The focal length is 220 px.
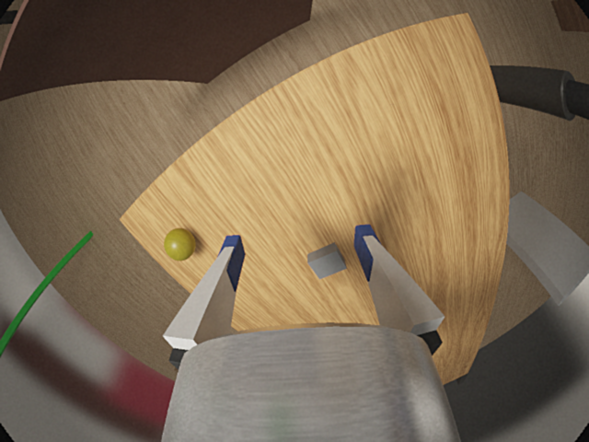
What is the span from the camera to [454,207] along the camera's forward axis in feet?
0.81

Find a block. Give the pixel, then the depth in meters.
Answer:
[327, 261], 0.271 meters

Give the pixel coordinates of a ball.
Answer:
(179, 244)

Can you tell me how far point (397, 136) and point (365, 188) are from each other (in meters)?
0.07

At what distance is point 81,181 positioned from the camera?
1117 mm

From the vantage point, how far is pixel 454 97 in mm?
175

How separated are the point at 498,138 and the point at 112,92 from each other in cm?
161.5

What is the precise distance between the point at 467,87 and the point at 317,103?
0.594ft

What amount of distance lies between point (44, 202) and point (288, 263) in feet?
8.84

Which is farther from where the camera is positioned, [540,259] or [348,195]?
[540,259]

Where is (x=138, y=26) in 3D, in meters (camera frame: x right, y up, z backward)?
(-0.296, 0.369, -0.226)

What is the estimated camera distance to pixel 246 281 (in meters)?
0.32

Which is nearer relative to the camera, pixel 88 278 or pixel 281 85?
pixel 281 85

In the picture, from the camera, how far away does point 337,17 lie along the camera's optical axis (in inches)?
27.44

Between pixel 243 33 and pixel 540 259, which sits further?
pixel 540 259

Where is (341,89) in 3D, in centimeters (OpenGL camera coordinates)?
(4.6, 12.7, -18.5)

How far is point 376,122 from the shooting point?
7.88 inches

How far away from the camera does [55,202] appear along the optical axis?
1203mm

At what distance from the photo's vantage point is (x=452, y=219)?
25.6 centimetres
